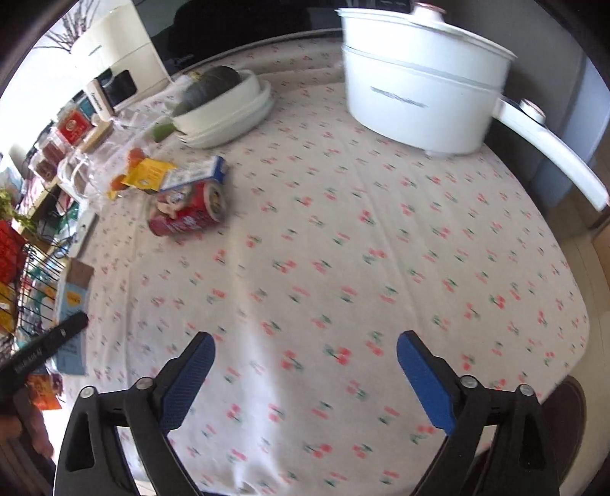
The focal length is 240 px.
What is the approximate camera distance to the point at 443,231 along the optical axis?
197 millimetres

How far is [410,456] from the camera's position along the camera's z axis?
0.117m

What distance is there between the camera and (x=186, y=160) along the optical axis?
0.309m

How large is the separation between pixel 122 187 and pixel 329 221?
0.356m

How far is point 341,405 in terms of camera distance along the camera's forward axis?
0.144m

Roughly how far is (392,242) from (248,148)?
0.755ft

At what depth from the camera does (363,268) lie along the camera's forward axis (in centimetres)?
19.1

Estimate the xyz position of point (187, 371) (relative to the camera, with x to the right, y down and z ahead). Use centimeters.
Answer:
(-4.7, 4.1, 7.8)

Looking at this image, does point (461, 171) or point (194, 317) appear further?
point (461, 171)

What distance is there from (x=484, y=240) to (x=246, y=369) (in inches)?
10.00

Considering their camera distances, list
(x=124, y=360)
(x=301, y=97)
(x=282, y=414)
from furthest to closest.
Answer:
(x=301, y=97) → (x=124, y=360) → (x=282, y=414)

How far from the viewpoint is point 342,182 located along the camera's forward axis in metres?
0.237

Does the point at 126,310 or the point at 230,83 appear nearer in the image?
the point at 126,310

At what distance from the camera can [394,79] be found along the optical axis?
6.91 inches

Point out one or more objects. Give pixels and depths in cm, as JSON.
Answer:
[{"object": "white cooker", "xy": [419, 92], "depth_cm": 17.2}]

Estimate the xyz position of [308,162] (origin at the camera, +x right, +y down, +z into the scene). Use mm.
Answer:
(2, -125, 257)

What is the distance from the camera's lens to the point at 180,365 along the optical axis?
0.077 m
